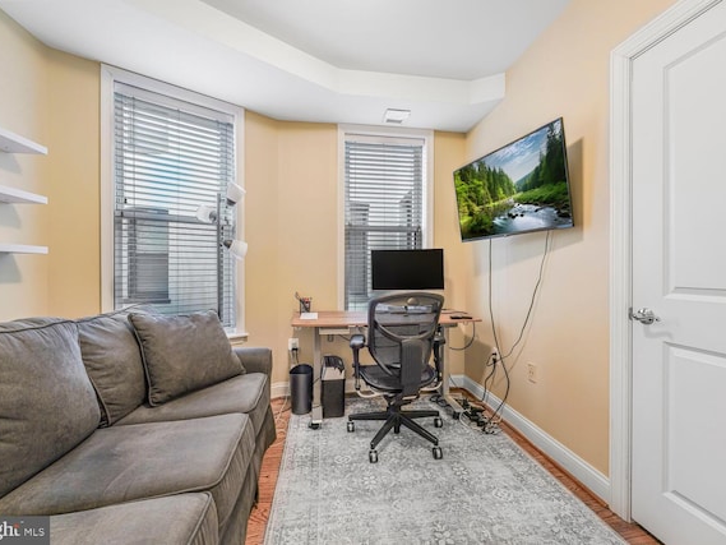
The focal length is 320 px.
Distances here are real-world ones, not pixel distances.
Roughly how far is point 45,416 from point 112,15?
6.25 feet

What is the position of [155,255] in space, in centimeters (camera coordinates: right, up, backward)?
(-150, 12, -235)

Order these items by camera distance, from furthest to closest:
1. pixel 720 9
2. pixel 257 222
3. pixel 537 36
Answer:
1. pixel 257 222
2. pixel 537 36
3. pixel 720 9

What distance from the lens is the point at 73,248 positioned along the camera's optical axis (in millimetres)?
2001

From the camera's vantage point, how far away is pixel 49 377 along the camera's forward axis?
1.11 metres

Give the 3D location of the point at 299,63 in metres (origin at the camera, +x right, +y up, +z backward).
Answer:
(-0.44, 1.45, -2.23)

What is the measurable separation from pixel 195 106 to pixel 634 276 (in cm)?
305

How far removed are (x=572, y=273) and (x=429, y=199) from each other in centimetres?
159

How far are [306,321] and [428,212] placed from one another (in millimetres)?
1575

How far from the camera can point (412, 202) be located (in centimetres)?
319

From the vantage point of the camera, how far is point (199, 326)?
1854 millimetres

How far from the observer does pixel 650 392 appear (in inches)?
53.8

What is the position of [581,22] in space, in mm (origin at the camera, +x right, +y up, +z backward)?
(1190, 1362, -1714)

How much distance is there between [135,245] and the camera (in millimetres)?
2272

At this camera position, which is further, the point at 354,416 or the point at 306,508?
the point at 354,416

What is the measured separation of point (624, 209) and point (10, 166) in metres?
3.02

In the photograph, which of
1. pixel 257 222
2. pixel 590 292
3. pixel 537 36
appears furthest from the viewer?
pixel 257 222

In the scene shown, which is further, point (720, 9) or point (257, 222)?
point (257, 222)

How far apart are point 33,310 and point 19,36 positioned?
4.79 feet

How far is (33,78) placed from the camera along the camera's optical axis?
1825 mm

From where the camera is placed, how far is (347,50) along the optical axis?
2250mm

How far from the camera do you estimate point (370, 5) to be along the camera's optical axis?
1.86 metres

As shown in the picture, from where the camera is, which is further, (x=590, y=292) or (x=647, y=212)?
(x=590, y=292)
